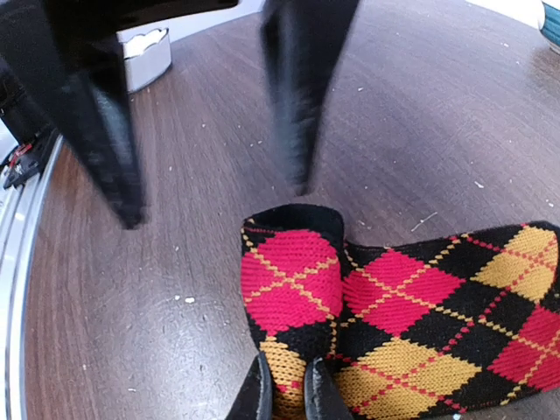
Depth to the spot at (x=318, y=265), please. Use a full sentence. The distance between the lens and the spot at (x=318, y=265) is 3.7 inches.
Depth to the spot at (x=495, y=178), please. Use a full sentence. The distance between the lens and the spot at (x=495, y=178) is 5.4 inches.
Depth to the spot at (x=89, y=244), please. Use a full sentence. The distance between the lens and the spot at (x=89, y=244) is 6.4 inches.
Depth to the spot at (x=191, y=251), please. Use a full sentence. The distance between the lens and the spot at (x=191, y=251) is 5.7 inches.
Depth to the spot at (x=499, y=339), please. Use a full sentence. The distance between the lens and the spot at (x=499, y=339) is 3.4 inches.
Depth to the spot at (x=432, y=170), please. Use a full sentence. The distance between the lens and the spot at (x=432, y=170) is 5.9 inches.
